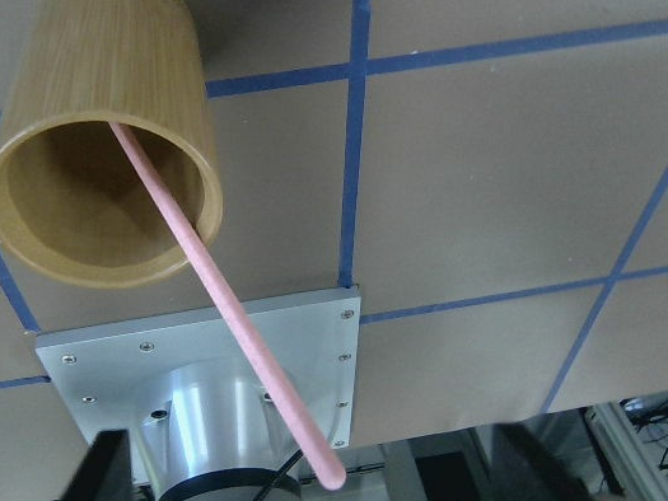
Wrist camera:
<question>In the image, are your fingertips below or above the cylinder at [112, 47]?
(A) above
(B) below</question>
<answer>B</answer>
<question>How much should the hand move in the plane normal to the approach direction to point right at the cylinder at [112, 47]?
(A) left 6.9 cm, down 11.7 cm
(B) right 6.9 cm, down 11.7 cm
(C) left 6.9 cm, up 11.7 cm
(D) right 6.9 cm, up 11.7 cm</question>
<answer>C</answer>
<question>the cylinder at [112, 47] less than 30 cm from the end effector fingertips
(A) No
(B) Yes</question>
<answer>B</answer>
